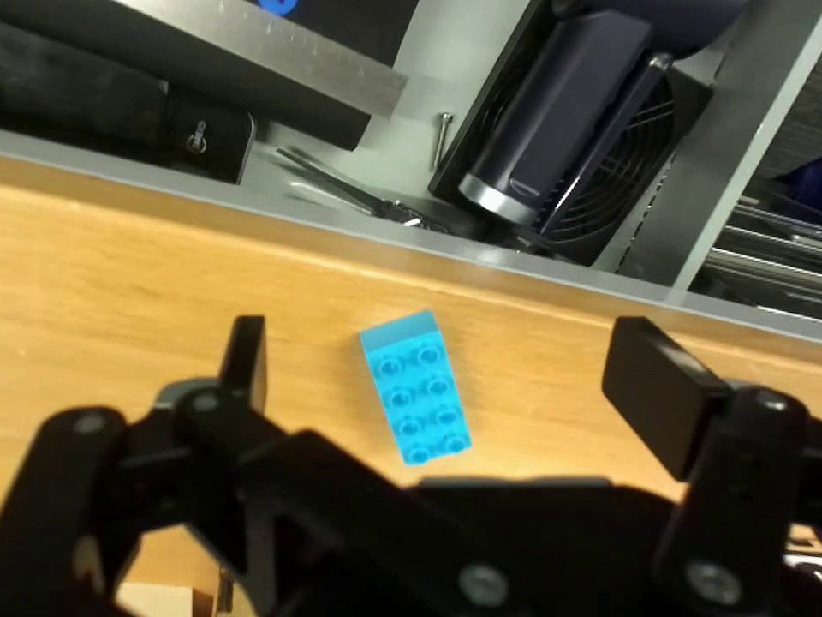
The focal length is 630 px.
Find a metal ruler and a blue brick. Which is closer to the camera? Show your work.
Metal ruler: at (288, 51), depth ≈ 33.5 cm
Blue brick: at (417, 389), depth ≈ 27.6 cm
Depths: 27.6 < 33.5
Closer to the camera: blue brick
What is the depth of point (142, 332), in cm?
27.3
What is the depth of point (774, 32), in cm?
33.9
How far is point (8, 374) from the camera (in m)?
0.284
